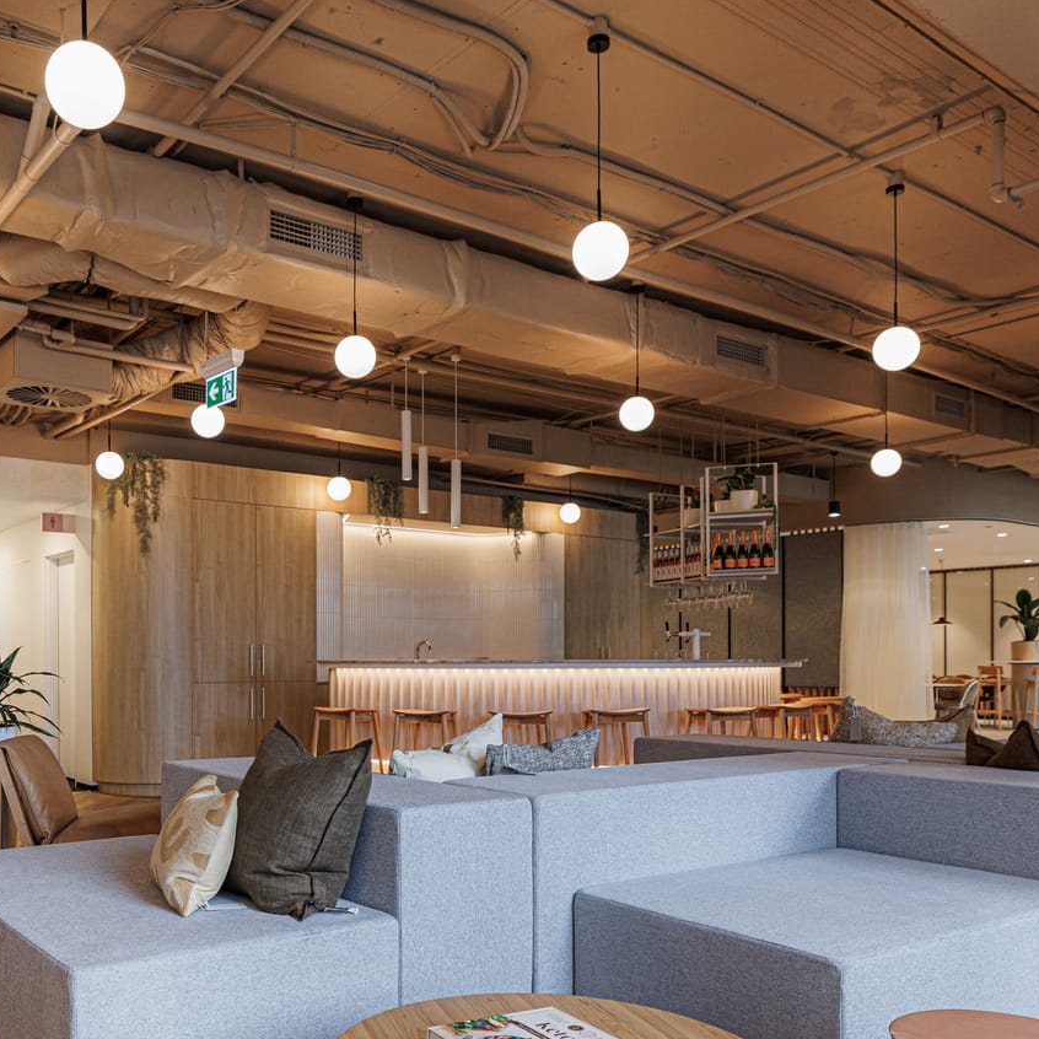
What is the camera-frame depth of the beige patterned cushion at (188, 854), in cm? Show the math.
Edges: (217, 777), (167, 903)
Real size across the view ≈ 36.6 cm
Size in pixels = √((217 − 167)² + (903 − 777)²) = 136 px
Focal length ≈ 1110 px
Distance = focal length × real size / size in pixels = 1110 × 36.6 / 136 = 298.7 cm
